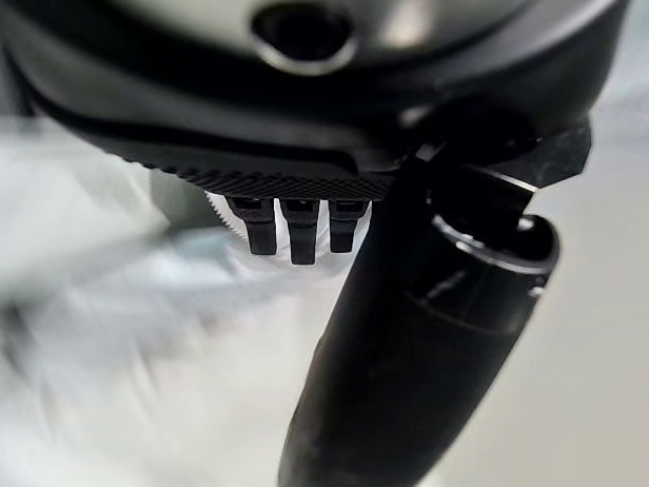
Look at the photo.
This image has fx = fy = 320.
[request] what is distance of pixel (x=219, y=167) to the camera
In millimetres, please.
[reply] ~72 mm.
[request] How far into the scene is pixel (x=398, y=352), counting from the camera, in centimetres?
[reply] ~7.0 cm.
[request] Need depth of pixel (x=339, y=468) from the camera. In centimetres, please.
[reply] ~8.5 cm.
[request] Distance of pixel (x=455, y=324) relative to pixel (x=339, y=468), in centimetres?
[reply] ~5.5 cm.
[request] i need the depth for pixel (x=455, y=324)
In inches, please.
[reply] ~2.5 in.
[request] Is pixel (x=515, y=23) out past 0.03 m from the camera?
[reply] Yes.
